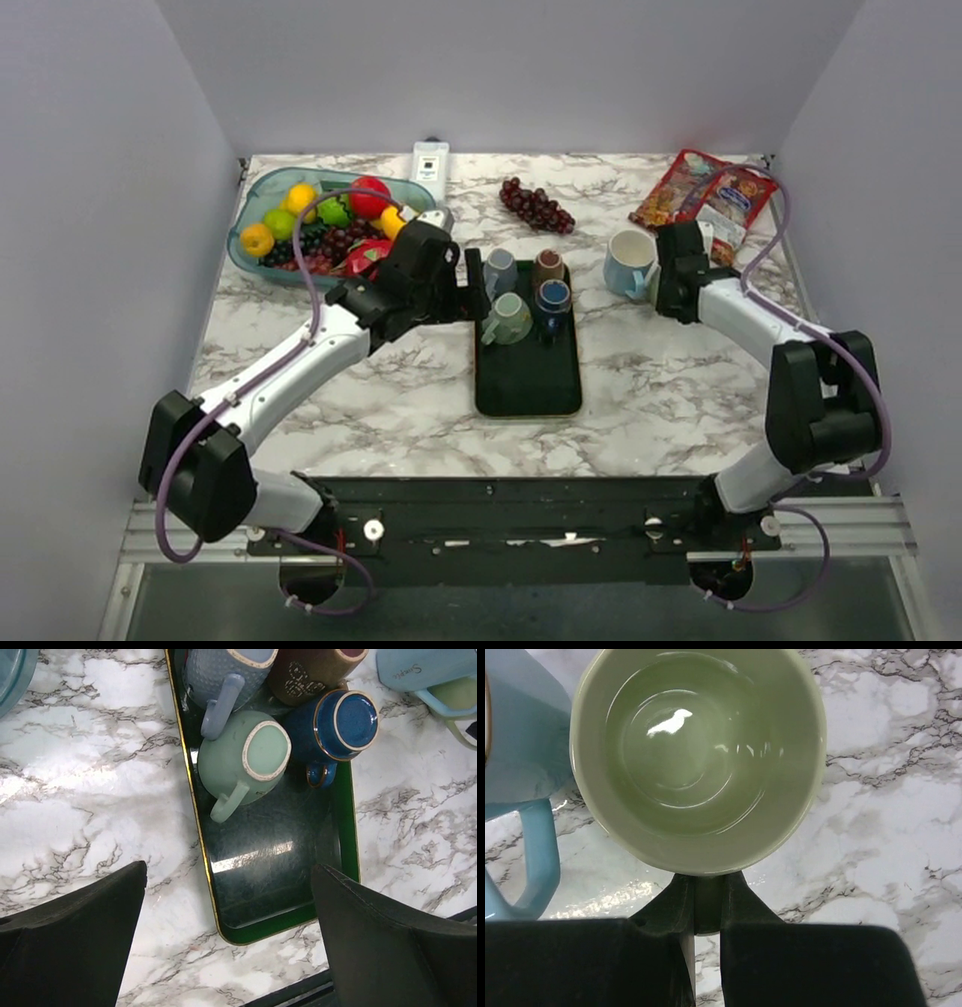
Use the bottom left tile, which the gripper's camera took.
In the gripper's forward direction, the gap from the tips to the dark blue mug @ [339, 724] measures 5.6 in.
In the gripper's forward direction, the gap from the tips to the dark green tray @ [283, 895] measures 3.2 in.
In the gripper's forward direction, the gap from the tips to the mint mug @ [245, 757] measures 4.6 in.
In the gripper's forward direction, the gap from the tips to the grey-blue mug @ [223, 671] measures 5.7 in.
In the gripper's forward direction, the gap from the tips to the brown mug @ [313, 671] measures 7.3 in.
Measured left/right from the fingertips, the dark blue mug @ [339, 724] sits 3.5 in to the right.
